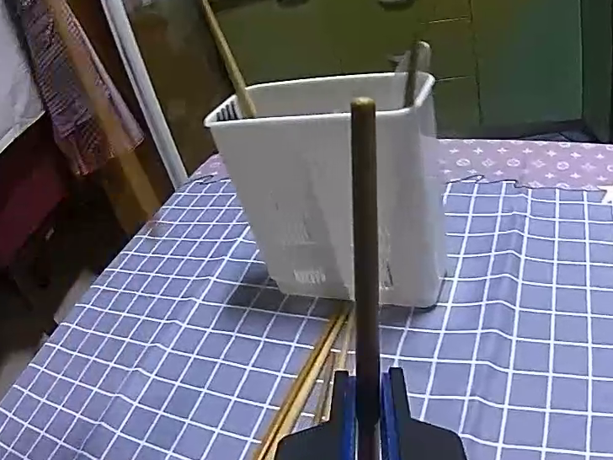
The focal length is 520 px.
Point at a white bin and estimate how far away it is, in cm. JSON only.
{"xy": [286, 158], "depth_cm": 32.0}
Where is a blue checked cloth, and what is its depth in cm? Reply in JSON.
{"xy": [595, 356], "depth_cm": 31.4}
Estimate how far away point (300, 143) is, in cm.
30.7
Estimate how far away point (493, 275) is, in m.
0.386
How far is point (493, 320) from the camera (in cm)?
35.2
